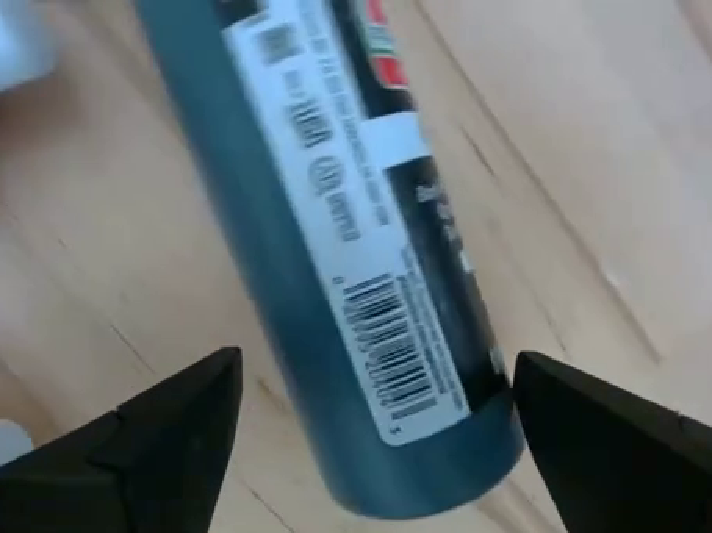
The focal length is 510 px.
Is the tool tip left of the dark bottle at <332, 249>?
Answer:
no
Which direction along the image's vertical axis must the gripper shift to point at the dark bottle at <332, 249>?
Answer:
up
